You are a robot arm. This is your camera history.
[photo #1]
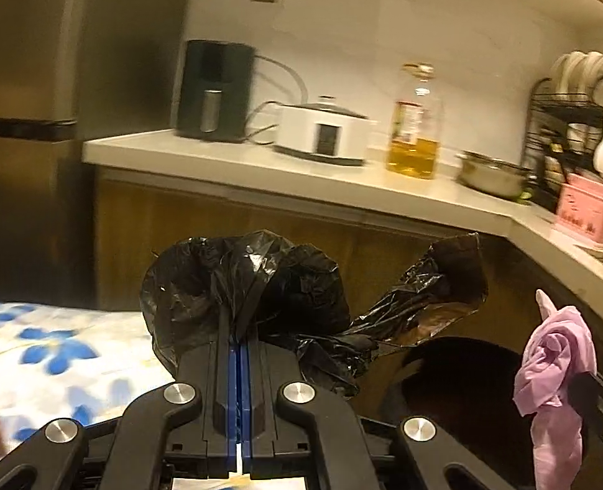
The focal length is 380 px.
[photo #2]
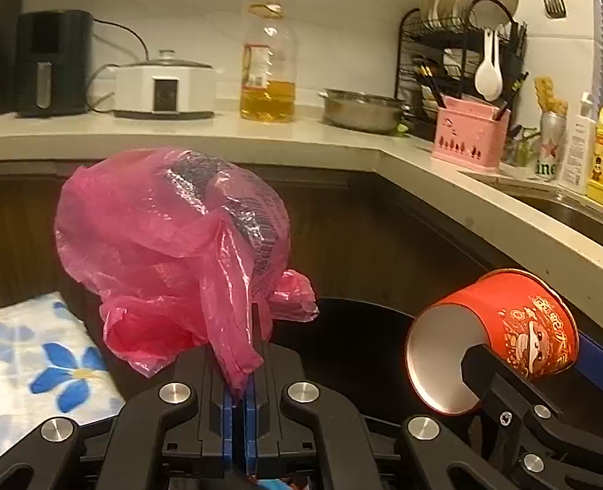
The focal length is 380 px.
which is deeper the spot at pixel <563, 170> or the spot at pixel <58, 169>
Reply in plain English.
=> The spot at pixel <563, 170> is farther.
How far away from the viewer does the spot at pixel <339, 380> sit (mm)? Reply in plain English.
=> 375 millimetres or so.
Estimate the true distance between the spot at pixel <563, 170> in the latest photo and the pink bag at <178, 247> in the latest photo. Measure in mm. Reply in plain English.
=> Roughly 977 millimetres in a straight line.
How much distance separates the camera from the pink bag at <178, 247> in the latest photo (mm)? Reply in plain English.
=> It's roughly 110 millimetres from the lens.
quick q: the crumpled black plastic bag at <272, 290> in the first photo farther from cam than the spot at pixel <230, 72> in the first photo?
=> no
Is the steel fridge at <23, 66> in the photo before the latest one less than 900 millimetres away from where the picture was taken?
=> yes
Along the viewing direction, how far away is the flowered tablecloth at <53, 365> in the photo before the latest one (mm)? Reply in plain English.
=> About 322 millimetres.
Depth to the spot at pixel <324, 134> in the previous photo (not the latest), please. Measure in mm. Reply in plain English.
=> Roughly 969 millimetres from the viewpoint.
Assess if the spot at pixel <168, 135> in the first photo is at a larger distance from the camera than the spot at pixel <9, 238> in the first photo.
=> yes
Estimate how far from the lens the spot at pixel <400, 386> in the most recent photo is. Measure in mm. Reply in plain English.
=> Maybe 351 millimetres.
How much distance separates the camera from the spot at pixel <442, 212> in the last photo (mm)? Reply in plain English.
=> Roughly 593 millimetres from the viewpoint.
